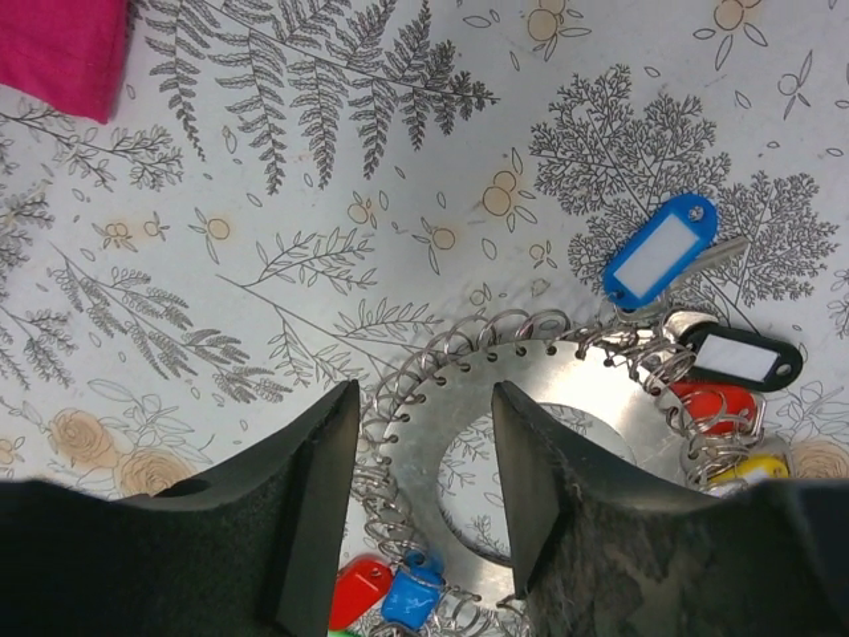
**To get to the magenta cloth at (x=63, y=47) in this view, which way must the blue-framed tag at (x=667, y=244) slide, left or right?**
Left.

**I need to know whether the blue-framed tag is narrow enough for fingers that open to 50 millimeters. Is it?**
Yep.

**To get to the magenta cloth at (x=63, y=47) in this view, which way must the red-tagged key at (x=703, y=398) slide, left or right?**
Left.

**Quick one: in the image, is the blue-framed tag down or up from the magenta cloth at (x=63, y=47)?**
Down.

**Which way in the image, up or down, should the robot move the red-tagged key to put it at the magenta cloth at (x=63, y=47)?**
Up.

